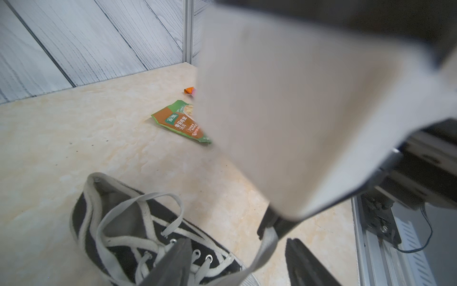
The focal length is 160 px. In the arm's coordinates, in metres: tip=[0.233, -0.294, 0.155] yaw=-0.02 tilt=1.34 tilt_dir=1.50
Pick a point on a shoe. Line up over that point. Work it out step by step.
Shoe: at (127, 251)
Spot straight below the gripper: below the picture
Offset right in the picture ≈ -0.081 m
Offset up in the picture ≈ 0.015 m
Picture right, in the arm's axes = (cos(yaw), sin(yaw)) = (cos(-0.02), sin(-0.02)) = (1.000, -0.020)
Picture up, in the arm's axes = (-sin(yaw), cos(yaw)) = (0.020, 1.000)
Move = offset right × picture right + offset up × picture up = -0.081 × (1.000, -0.020) + 0.015 × (0.020, 1.000) = (-0.081, 0.017) m
Target = tip + move = (0.233, -0.294) + (-0.081, 0.017) = (0.152, -0.277) m
Distance to move = √((-0.081)² + 0.017²) = 0.083 m
Lined up already (within 0.02 m)? 0.083 ≥ 0.02, so no
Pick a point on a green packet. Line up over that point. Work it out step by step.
Green packet: at (173, 117)
Spot straight below the gripper: below the picture
Offset right in the picture ≈ -0.118 m
Offset up in the picture ≈ 0.290 m
Picture right, in the arm's axes = (cos(yaw), sin(yaw)) = (cos(-0.02), sin(-0.02)) = (1.000, -0.020)
Picture up, in the arm's axes = (-sin(yaw), cos(yaw)) = (0.020, 1.000)
Move = offset right × picture right + offset up × picture up = -0.118 × (1.000, -0.020) + 0.290 × (0.020, 1.000) = (-0.112, 0.292) m
Target = tip + move = (0.233, -0.294) + (-0.112, 0.292) = (0.121, -0.002) m
Distance to move = √((-0.112)² + 0.292²) = 0.313 m
Lined up already (within 0.02 m)? 0.313 ≥ 0.02, so no
